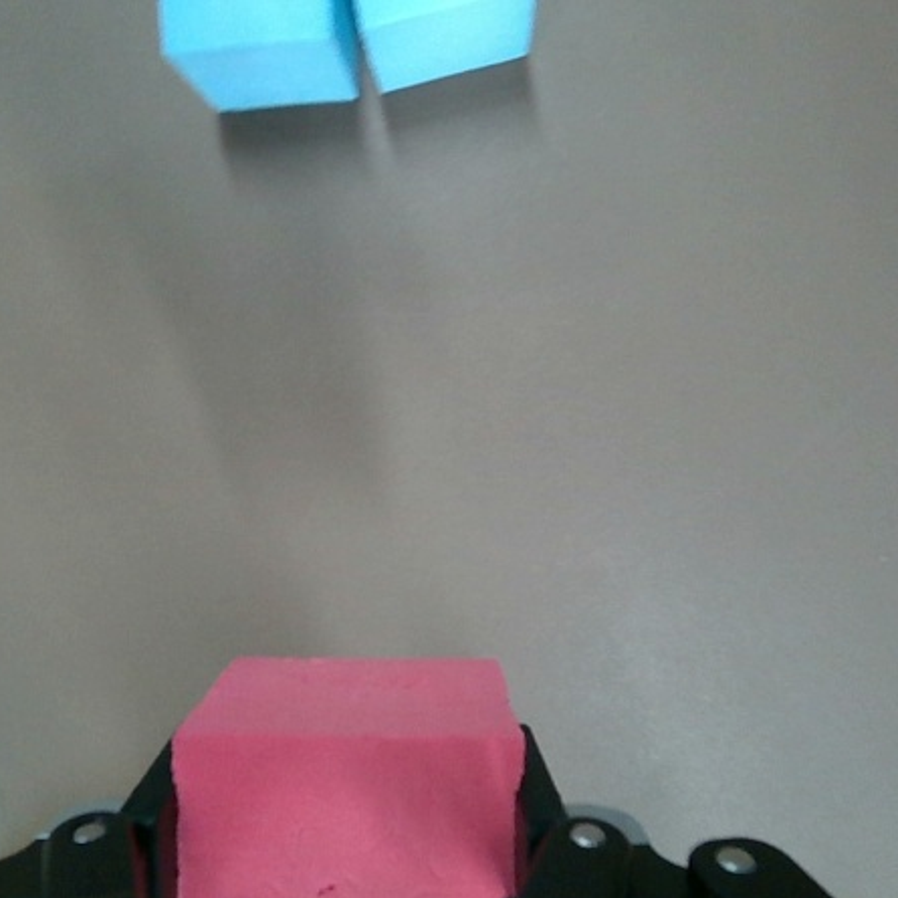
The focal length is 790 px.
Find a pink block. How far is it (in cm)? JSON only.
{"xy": [350, 786], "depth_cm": 13.1}
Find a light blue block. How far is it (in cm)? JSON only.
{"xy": [251, 55], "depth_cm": 27.6}
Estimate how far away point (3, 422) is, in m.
0.362
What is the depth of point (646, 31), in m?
0.308
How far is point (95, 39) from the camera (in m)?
0.330
